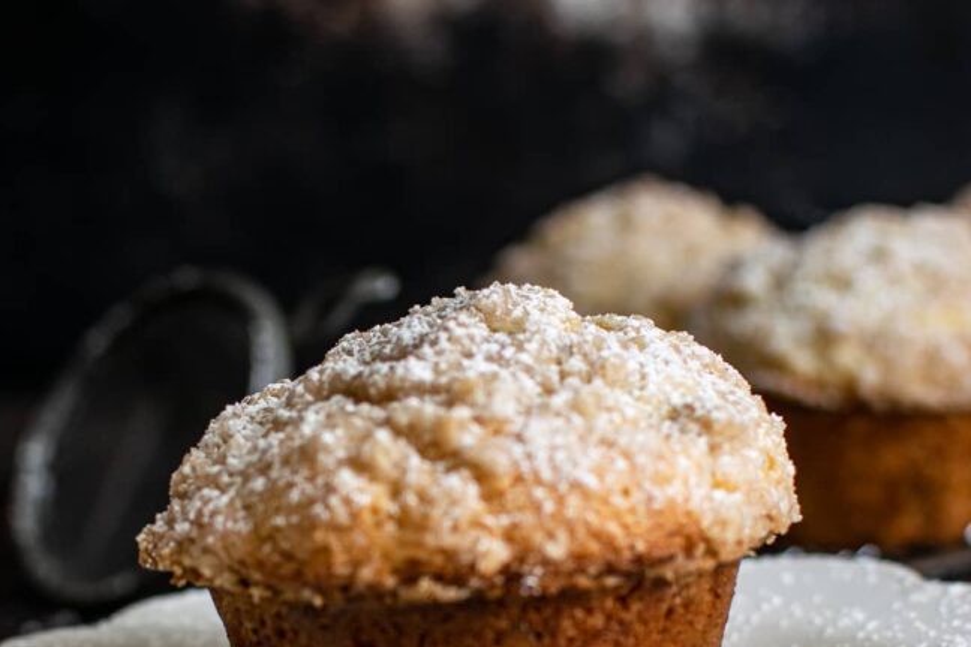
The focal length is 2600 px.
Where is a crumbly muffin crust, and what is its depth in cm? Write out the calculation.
Pixel: (481, 460)
Opposite edges: (171, 496), (782, 433)
Size in the image = sqrt((782 - 171)^2 + (496 - 433)^2) = 614 px
True size ≈ 6.9 cm
Depth = focal length * true size / size in the image = 2600 * 6.9 / 614 = 29.2 cm
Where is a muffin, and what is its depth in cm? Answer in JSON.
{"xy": [481, 568], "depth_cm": 27.9}
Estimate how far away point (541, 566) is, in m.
0.282
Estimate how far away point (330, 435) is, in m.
0.291
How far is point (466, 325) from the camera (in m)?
0.304
